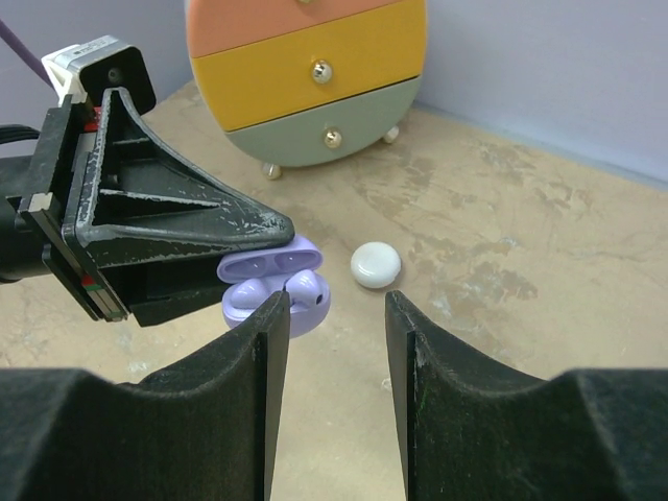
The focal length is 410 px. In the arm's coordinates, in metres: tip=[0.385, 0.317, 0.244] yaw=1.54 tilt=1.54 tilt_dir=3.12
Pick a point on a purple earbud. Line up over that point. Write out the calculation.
Purple earbud: at (303, 286)
Where the gripper would land: (377, 442)
Offset right in the image ~ -0.019 m
Offset up in the image ~ 0.020 m
Image right, in the arm's axes = (cos(yaw), sin(yaw)) = (cos(1.54), sin(1.54)) = (0.031, 1.000)
Image up, in the arm's axes = (-sin(yaw), cos(yaw)) = (-1.000, 0.031)
Move = offset right * image right + offset up * image up = -0.019 * (0.031, 1.000) + 0.020 * (-1.000, 0.031) = (-0.021, -0.018) m
Target = tip + move = (0.385, 0.317) + (-0.021, -0.018) = (0.364, 0.299) m
Distance to move = sqrt((-0.021)**2 + (-0.018)**2) = 0.028 m
Lined up already (within 0.02 m)? 0.028 >= 0.02, so no
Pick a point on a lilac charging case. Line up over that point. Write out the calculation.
Lilac charging case: at (272, 266)
Where the gripper would land: (377, 442)
Offset right in the image ~ -0.032 m
Offset up in the image ~ 0.030 m
Image right, in the arm's axes = (cos(yaw), sin(yaw)) = (cos(1.54), sin(1.54)) = (0.031, 1.000)
Image up, in the arm's axes = (-sin(yaw), cos(yaw)) = (-1.000, 0.031)
Move = offset right * image right + offset up * image up = -0.032 * (0.031, 1.000) + 0.030 * (-1.000, 0.031) = (-0.031, -0.031) m
Target = tip + move = (0.385, 0.317) + (-0.031, -0.031) = (0.354, 0.286) m
Distance to move = sqrt((-0.031)**2 + (-0.031)**2) = 0.044 m
Lined up already (within 0.02 m)? 0.044 >= 0.02, so no
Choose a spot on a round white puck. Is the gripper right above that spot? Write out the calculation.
Round white puck: at (377, 261)
Where the gripper would land: (377, 442)
Offset right in the image ~ 0.009 m
Offset up in the image ~ 0.159 m
Image right, in the arm's axes = (cos(yaw), sin(yaw)) = (cos(1.54), sin(1.54)) = (0.031, 1.000)
Image up, in the arm's axes = (-sin(yaw), cos(yaw)) = (-1.000, 0.031)
Move = offset right * image right + offset up * image up = 0.009 * (0.031, 1.000) + 0.159 * (-1.000, 0.031) = (-0.159, 0.014) m
Target = tip + move = (0.385, 0.317) + (-0.159, 0.014) = (0.226, 0.331) m
Distance to move = sqrt((-0.159)**2 + 0.014**2) = 0.160 m
Lined up (within 0.02 m)? 0.160 >= 0.02, so no
